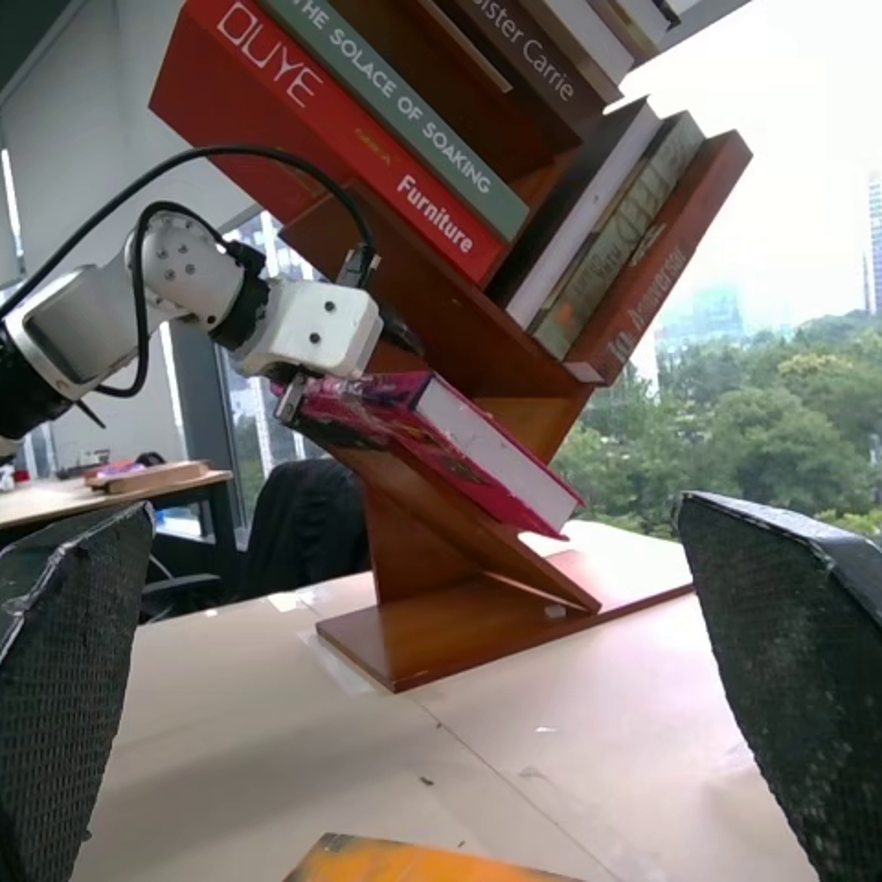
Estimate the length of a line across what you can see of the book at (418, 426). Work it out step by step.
Physical span ≈ 18.7 cm
Endpoints: (307, 379), (579, 496)
Span in pixels = √((579 - 307)² + (496 - 379)²) = 296 px
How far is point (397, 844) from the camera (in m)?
0.30
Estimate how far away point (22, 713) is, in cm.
6.4
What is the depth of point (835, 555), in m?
0.07
